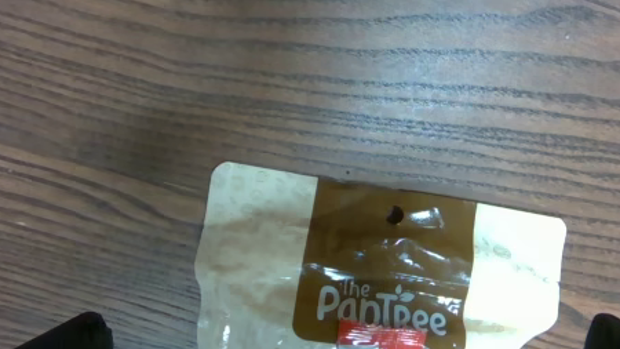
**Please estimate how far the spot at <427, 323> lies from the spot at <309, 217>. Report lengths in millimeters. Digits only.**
64

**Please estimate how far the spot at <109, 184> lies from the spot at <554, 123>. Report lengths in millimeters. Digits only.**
191

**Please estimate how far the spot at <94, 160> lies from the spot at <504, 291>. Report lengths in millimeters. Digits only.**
180

